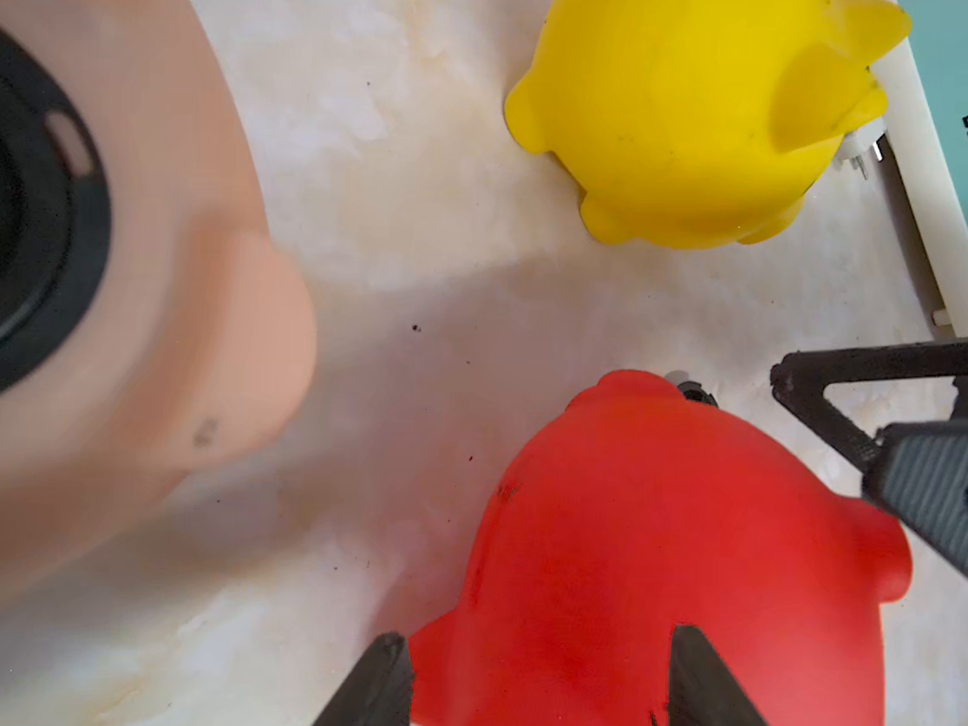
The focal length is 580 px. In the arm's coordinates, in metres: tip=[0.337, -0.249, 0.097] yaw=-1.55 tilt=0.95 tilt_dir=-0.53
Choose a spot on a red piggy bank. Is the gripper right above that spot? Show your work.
Red piggy bank: pixel (656, 521)
Spot straight below the gripper: (352, 608)
Gap right in the image ≈ 0.029 m
Gap up in the image ≈ 0.021 m
Image right, in the arm's axes = (cos(yaw), sin(yaw)) = (cos(-1.55), sin(-1.55)) = (0.021, -1.000)
Image up, in the arm's axes = (-sin(yaw), cos(yaw)) = (1.000, 0.021)
Move = gap right × image right + gap up × image up = 0.029 × (0.021, -1.000) + 0.021 × (1.000, 0.021) = (0.022, -0.029) m
Target = tip + move = (0.337, -0.249) + (0.022, -0.029) = (0.359, -0.278) m
Length of the move = √(0.022² + (-0.029)²) = 0.036 m
Lined up (within 0.02 m)? 0.036 ≥ 0.02, so no
